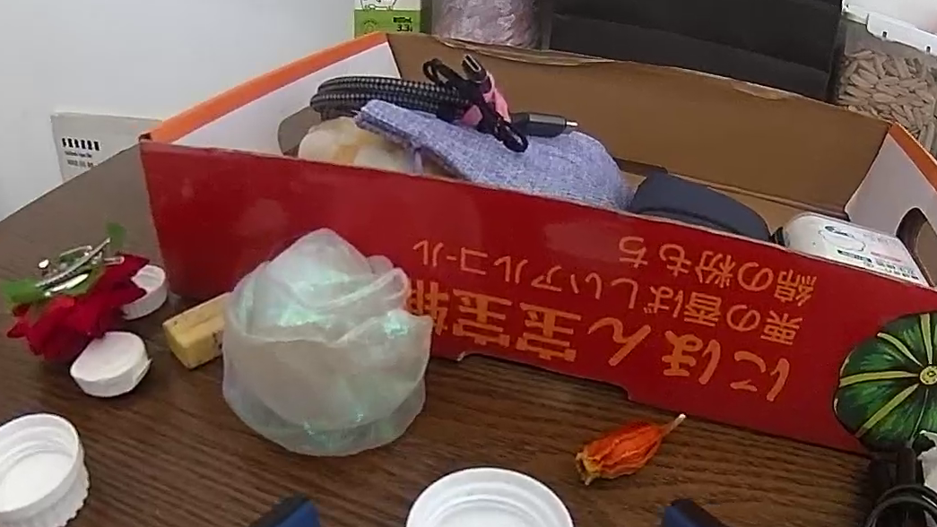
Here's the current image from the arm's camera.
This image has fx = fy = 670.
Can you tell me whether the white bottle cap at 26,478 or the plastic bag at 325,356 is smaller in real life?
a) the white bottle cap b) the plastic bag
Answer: a
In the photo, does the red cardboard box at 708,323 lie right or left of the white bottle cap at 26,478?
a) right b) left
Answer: a
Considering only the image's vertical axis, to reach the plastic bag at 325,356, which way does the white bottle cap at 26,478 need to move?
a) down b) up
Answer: b
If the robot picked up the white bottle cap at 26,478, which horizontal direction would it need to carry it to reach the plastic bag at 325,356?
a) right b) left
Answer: a
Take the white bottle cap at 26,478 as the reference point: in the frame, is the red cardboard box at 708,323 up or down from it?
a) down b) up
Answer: b
